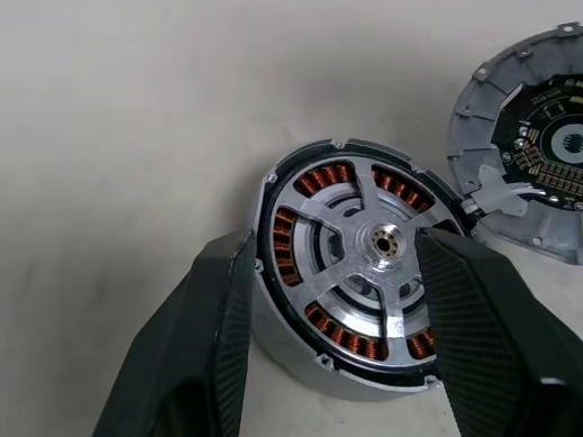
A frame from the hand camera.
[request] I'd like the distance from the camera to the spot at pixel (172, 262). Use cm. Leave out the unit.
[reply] 15.4
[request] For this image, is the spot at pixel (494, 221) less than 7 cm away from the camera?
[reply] No
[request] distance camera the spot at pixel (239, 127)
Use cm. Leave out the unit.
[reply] 19.3
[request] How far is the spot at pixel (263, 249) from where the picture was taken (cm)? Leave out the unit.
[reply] 14.5
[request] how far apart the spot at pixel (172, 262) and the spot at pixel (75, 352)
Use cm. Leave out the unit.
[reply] 4.1
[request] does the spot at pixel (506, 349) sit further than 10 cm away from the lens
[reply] No
